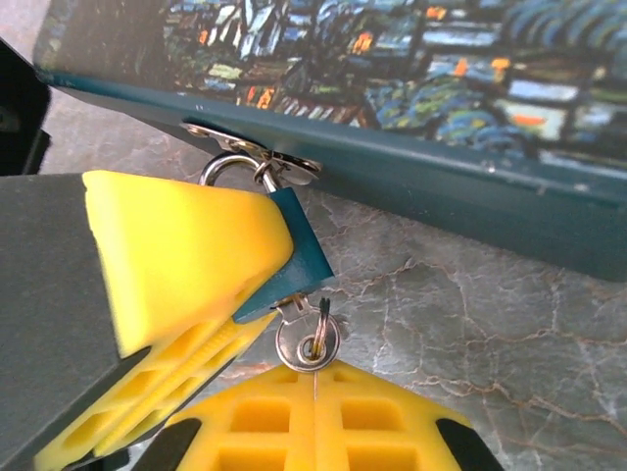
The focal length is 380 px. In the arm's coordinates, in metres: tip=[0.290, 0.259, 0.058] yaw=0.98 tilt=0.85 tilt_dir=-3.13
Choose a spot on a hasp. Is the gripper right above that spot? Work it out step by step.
Hasp: pixel (291, 165)
Where the gripper would land: (386, 359)
Error right in the image ≈ -0.001 m
Error up in the image ≈ 0.052 m
Image right, in the arm's axes = (cos(yaw), sin(yaw)) = (cos(0.98), sin(0.98)) = (0.557, 0.830)
Image up, in the arm's axes = (-sin(yaw), cos(yaw)) = (-0.830, 0.557)
Move = error right × image right + error up × image up = -0.001 × (0.557, 0.830) + 0.052 × (-0.830, 0.557) = (-0.044, 0.028) m
Goal = tip + move = (0.290, 0.259) + (-0.044, 0.028) = (0.246, 0.287) m
Length of the move = √((-0.044)² + 0.028²) = 0.052 m
Lined up (within 0.02 m)? 0.052 ≥ 0.02, so no
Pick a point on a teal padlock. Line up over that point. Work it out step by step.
Teal padlock: pixel (302, 253)
Where the gripper would land: (386, 359)
Error right in the image ≈ 0.004 m
Error up in the image ≈ 0.028 m
Image right, in the arm's axes = (cos(yaw), sin(yaw)) = (cos(0.98), sin(0.98)) = (0.557, 0.830)
Image up, in the arm's axes = (-sin(yaw), cos(yaw)) = (-0.830, 0.557)
Move = error right × image right + error up × image up = 0.004 × (0.557, 0.830) + 0.028 × (-0.830, 0.557) = (-0.021, 0.019) m
Goal = tip + move = (0.290, 0.259) + (-0.021, 0.019) = (0.269, 0.278) m
Length of the move = √((-0.021)² + 0.019²) = 0.028 m
Already lined up (within 0.02 m)? 0.028 ≥ 0.02, so no
